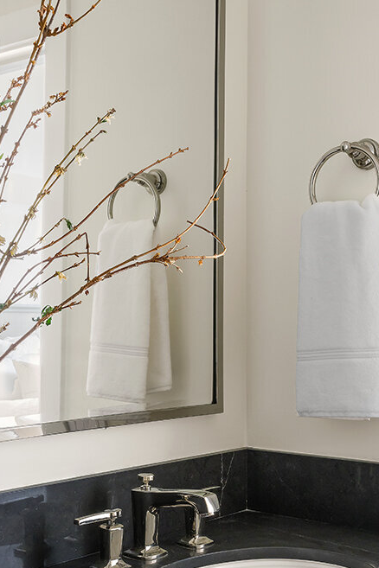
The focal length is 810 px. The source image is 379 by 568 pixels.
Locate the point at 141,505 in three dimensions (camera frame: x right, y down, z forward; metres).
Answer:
(-0.09, 0.42, 1.53)

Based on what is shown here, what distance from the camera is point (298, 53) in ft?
6.20

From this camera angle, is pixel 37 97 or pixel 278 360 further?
pixel 278 360

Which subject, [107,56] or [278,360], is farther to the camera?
[278,360]

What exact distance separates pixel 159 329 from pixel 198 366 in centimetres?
16

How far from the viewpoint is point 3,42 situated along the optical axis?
138cm

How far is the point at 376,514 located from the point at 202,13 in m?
1.17

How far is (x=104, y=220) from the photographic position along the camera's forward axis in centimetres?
156

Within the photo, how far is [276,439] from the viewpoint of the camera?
73.9 inches

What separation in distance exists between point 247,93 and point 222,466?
2.94 ft

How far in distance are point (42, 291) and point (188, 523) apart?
21.4 inches

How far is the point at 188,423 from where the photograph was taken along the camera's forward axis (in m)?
1.77

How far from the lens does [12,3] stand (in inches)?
55.1

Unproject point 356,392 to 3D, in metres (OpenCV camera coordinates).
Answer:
(0.33, 0.21, 1.56)

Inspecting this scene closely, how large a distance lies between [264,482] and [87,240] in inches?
30.0

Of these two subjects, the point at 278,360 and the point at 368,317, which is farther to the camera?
the point at 278,360

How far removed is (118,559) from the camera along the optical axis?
55.7 inches

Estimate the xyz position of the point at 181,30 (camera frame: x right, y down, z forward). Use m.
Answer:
(-0.02, -0.55, 1.78)

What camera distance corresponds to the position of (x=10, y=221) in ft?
4.57

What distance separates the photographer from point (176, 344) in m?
1.73

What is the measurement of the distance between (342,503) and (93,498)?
565 mm
